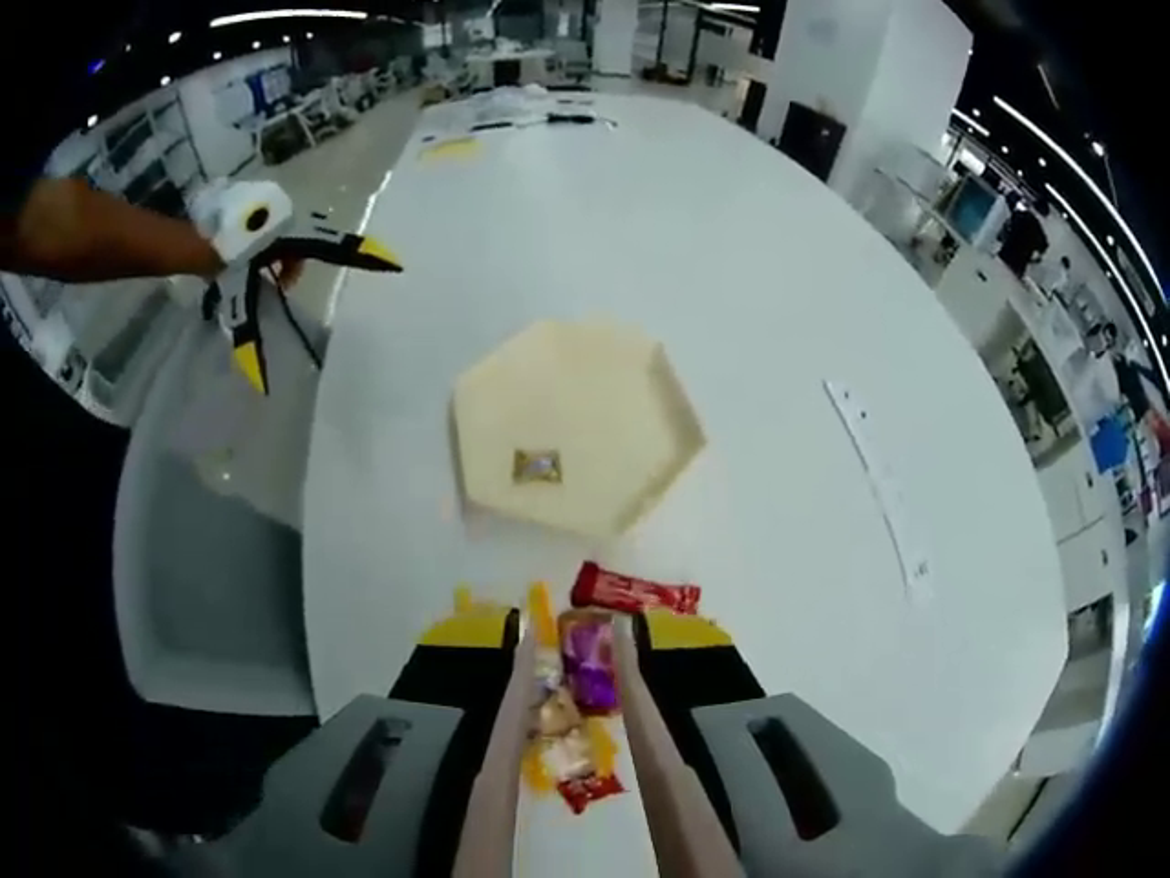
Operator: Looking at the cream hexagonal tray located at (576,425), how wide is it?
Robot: Roughly 8.4 inches
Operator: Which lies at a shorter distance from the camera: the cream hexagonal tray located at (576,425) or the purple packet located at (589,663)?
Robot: The purple packet
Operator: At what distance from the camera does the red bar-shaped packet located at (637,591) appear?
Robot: Roughly 10.8 inches
